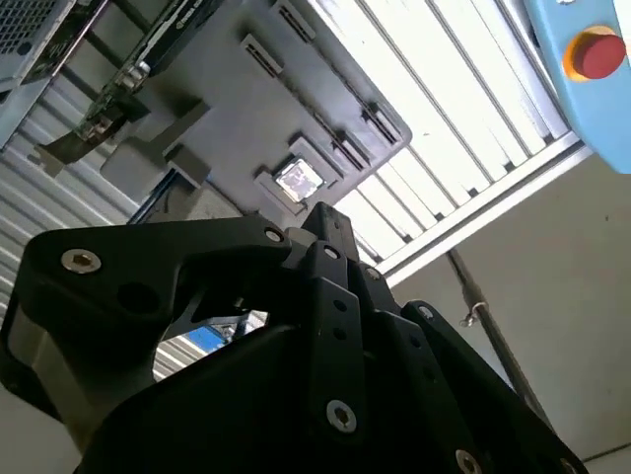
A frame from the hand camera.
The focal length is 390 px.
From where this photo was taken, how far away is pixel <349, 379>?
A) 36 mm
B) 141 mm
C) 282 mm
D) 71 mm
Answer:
D
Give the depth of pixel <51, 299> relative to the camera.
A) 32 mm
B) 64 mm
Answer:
B
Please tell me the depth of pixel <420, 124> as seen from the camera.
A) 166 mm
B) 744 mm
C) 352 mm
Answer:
C
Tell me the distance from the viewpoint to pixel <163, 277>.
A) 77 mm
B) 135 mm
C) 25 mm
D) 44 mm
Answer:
A
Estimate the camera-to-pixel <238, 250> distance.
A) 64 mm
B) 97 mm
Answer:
B
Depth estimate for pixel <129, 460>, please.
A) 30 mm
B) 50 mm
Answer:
B
